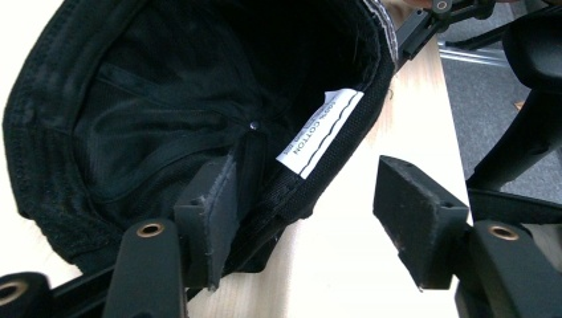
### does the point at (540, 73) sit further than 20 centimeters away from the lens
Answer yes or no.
yes

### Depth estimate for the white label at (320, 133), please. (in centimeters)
10 centimeters

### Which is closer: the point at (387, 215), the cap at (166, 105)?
the point at (387, 215)

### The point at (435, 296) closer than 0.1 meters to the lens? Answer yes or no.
no

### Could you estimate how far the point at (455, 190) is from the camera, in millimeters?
201 millimeters

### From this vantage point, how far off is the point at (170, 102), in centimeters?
21 centimeters

